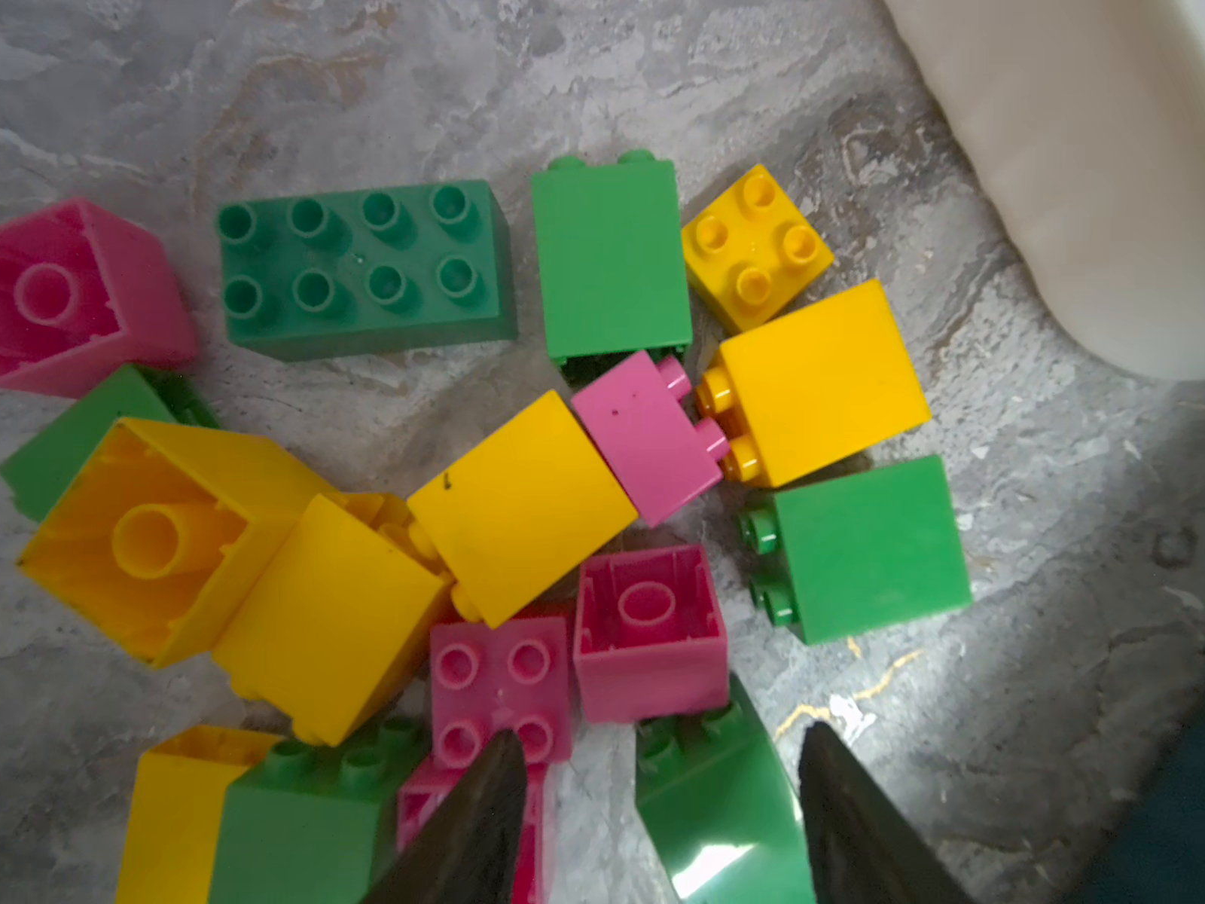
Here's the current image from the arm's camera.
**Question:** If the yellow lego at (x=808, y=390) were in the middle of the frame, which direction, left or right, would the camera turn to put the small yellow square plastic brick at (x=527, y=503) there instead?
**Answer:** left

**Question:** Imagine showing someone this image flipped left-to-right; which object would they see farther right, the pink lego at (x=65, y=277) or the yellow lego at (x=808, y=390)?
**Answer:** the pink lego

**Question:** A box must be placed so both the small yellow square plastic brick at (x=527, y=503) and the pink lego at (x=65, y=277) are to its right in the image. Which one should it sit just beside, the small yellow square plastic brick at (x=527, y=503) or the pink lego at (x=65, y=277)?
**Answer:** the pink lego

